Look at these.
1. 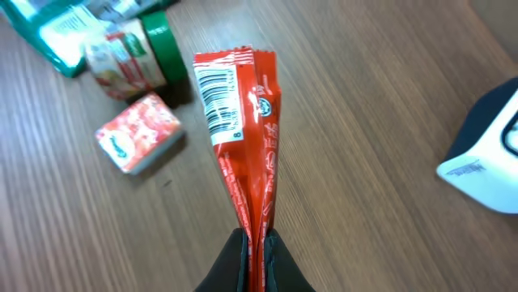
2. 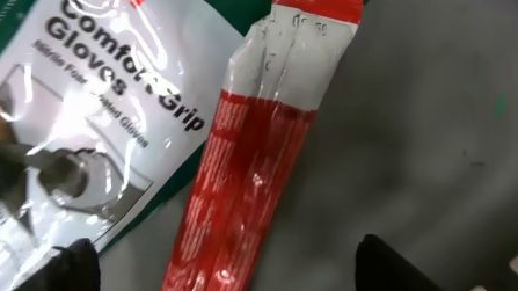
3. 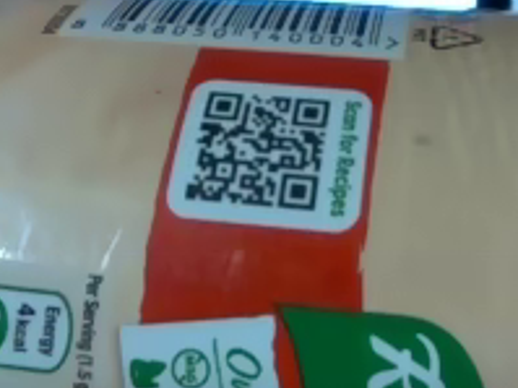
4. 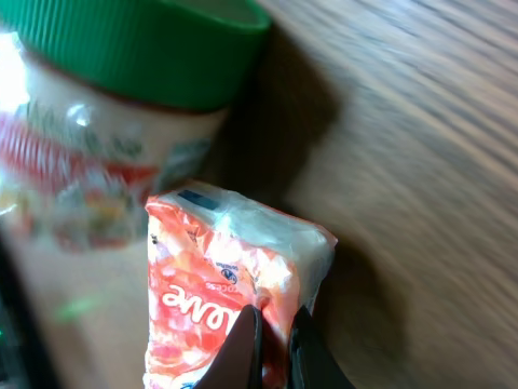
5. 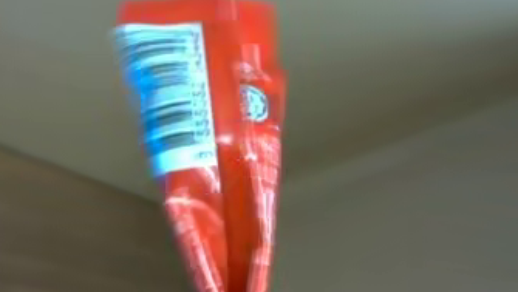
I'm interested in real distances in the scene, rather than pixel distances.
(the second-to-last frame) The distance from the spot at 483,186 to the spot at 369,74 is 1.6 inches.
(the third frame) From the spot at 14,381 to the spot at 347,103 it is 1.3 inches.
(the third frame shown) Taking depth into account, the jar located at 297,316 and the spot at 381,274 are 0.3 inches apart.
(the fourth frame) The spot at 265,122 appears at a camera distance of 4.6 inches.
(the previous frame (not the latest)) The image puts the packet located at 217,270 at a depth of 3.5 inches.
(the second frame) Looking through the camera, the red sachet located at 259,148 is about 3.8 inches away.
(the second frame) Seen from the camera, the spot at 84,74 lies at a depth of 3.9 inches.
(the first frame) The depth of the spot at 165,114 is 10.5 inches.
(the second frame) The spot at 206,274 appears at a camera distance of 4.3 inches.
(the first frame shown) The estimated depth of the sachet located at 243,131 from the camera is 3.6 inches.
